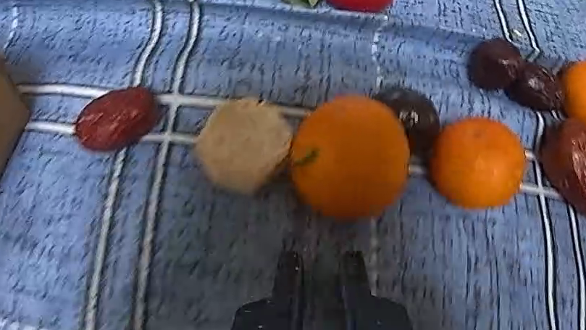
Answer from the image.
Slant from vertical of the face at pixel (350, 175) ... 58°
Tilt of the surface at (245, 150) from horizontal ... 9°
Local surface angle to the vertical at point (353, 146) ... 79°
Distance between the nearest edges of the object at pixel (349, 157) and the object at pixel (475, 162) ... 1.3 cm
